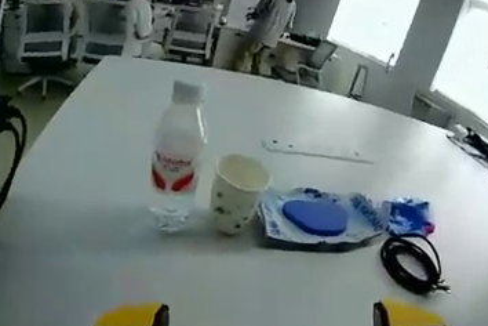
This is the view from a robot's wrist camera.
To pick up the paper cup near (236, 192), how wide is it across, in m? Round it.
Probably around 0.05 m.
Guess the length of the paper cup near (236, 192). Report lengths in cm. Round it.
My estimate is 10 cm.
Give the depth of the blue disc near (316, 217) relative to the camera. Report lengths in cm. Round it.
Roughly 42 cm.
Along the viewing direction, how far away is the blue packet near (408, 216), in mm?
Roughly 510 mm.
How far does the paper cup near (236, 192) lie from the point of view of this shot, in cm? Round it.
Around 31 cm.
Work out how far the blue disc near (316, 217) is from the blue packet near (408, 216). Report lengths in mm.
Looks like 217 mm.
